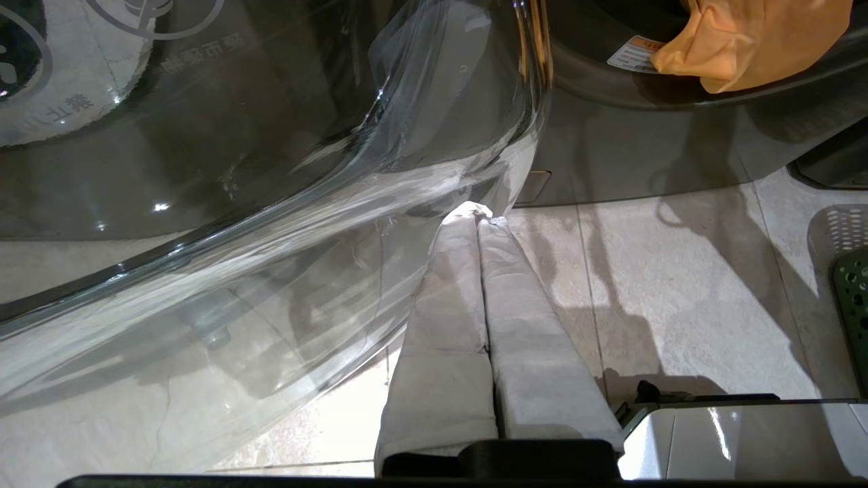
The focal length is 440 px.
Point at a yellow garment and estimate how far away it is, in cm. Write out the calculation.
Pixel: (751, 41)
Opposite edges: (664, 46), (831, 46)
Span in pixels = 831 − 664 = 167 px
True span ≈ 15.3 cm
Distance from the camera = focal length × true span ÷ span in pixels = 440 × 15.3 ÷ 167 = 40.3 cm
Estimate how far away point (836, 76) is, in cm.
46.5
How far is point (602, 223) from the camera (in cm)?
75.4
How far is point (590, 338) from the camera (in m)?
0.69
